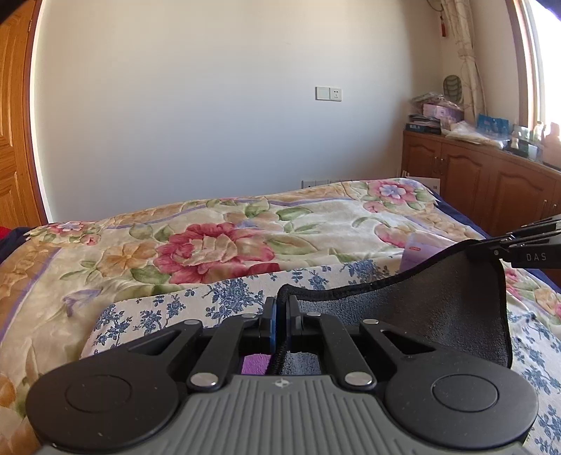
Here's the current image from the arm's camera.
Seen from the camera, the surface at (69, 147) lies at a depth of 1130 mm.
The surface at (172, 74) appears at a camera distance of 1148 mm.
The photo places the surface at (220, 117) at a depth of 1337 mm.
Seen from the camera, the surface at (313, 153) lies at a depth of 1554 mm.
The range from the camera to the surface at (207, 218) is 694 mm.
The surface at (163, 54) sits 1074 mm from the camera.
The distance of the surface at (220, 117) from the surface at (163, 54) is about 547 mm.
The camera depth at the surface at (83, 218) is 1347 mm.
